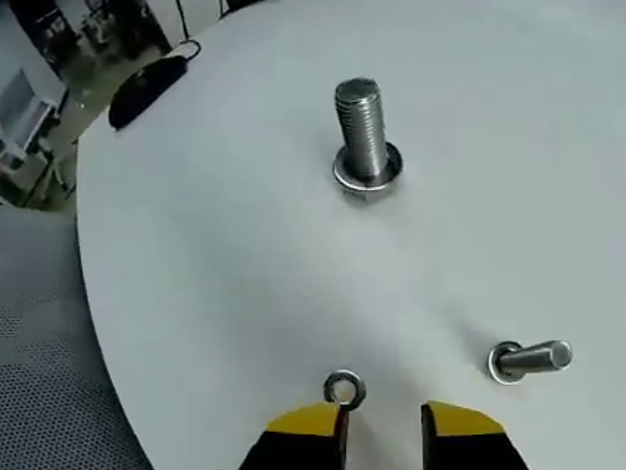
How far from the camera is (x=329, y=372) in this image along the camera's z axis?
13.7 cm

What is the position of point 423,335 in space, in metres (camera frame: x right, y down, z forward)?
(0.050, 0.046, 0.132)

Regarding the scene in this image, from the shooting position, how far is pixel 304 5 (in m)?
0.328

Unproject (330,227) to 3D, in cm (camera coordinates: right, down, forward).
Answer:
(1.0, -0.4, 16.9)

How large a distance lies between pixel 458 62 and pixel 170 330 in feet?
0.945

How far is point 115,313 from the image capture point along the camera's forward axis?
192 mm

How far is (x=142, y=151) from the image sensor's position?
0.868 feet

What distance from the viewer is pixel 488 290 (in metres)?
0.131

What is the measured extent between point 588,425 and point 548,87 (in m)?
0.245

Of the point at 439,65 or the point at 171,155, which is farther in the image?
the point at 171,155

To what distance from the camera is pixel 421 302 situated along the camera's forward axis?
138mm

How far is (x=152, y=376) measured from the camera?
0.162 m

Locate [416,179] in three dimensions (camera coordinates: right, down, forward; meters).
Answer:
(0.057, -0.033, 0.168)

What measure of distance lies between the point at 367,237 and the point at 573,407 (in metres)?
0.141

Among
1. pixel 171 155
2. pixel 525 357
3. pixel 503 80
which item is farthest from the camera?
pixel 171 155

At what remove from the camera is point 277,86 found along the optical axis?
24.3cm

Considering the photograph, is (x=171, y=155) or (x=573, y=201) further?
(x=171, y=155)

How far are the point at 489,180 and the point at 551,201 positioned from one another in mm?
40

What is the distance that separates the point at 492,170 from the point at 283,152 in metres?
0.133

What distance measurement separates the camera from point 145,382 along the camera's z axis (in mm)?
162

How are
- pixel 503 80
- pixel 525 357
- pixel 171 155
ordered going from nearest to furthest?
pixel 525 357, pixel 503 80, pixel 171 155

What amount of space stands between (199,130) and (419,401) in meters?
0.254
